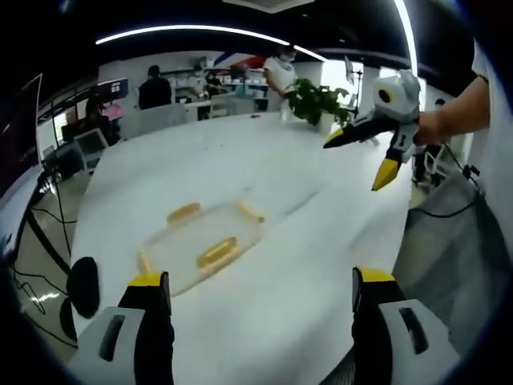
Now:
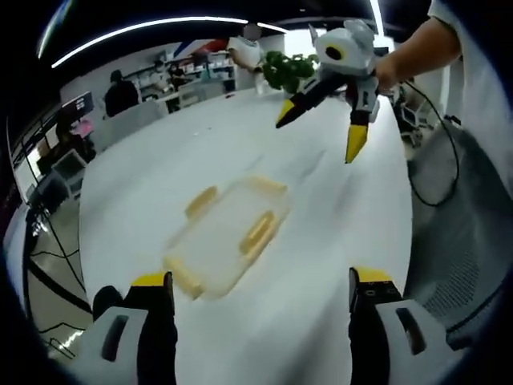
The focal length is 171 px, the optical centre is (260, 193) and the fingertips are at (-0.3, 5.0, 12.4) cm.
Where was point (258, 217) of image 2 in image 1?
[221, 240]
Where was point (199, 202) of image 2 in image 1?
[181, 213]
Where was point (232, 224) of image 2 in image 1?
[203, 240]
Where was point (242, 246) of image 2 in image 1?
[199, 261]
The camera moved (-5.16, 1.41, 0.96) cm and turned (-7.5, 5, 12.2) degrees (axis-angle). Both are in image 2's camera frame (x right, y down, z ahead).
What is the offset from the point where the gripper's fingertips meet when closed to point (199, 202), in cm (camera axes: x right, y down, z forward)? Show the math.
Same point in image 1: (181, 213)
Lens distortion: too large to triangulate
Depth ≈ 22.0 cm
Right of the camera ≈ -8.3 cm
Down from the camera ≈ 1.2 cm
Offset = (right, down, depth) - fingertips = (-8.3, 1.2, 22.0) - (-0.3, 5.0, 12.4) = (-8.0, -3.8, 9.6) cm
Between the fingers? no
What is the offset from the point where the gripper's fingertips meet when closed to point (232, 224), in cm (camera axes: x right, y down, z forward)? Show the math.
Same point in image 1: (203, 240)
Lens distortion: small
Corrected for the turn = (203, 240) rotated by (7.5, -5, -12.2) degrees = (197, 230)
Parallax in x = 197 - 232 = -35 px
Pixels from centre = 197 - 260 = -63 px
Depth = (focal length · move right - pixels from centre · move ahead) / parallax = (171 · (-5.16) - (-63) · 0.96) / (-35) = (-882.36 - (-60.48)) / (-35) = -821.88 / (-35) = 23.5 cm
Right of the camera ≈ -4.0 cm
Down from the camera ≈ 4.4 cm
Offset = (right, down, depth) - fingertips = (-4.0, 4.4, 23.5) - (-0.3, 5.0, 12.4) = (-3.7, -0.6, 11.1) cm
Between the fingers? no
